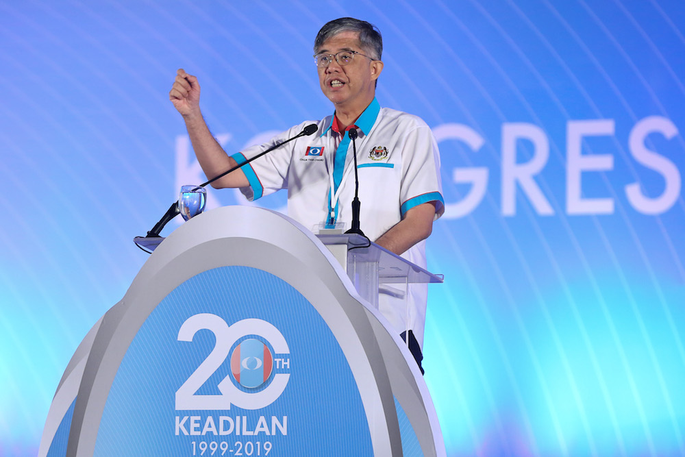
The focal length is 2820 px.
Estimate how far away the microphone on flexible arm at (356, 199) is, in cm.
845.2
